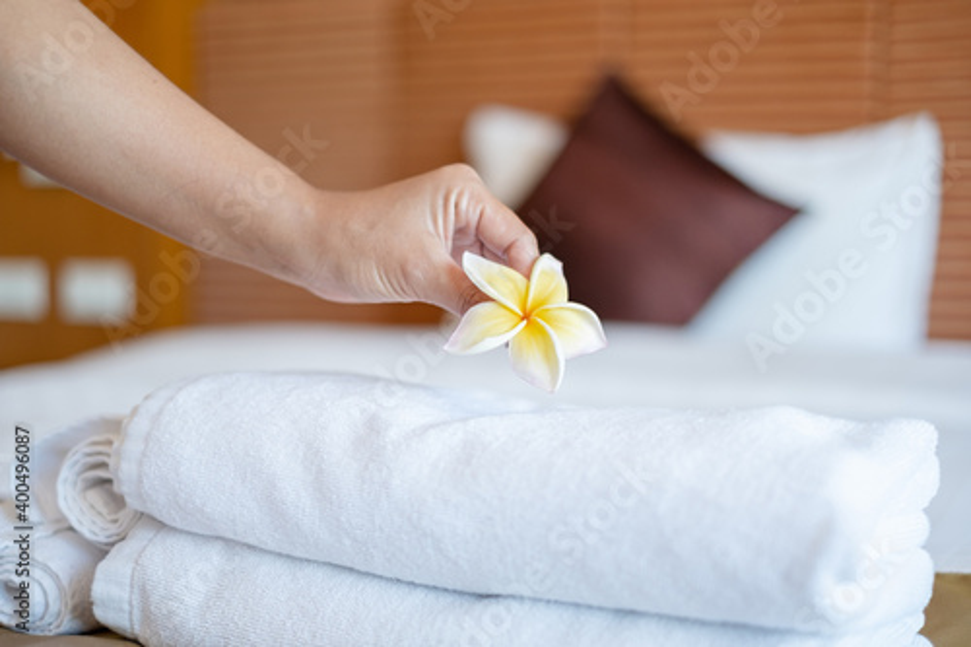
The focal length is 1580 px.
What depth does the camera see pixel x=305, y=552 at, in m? 0.786 meters
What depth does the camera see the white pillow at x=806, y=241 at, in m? 1.855 meters
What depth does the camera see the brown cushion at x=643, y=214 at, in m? 1.946 meters
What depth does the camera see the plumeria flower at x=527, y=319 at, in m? 0.834 meters
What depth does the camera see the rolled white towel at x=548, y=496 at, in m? 0.730 meters
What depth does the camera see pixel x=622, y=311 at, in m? 1.928 meters
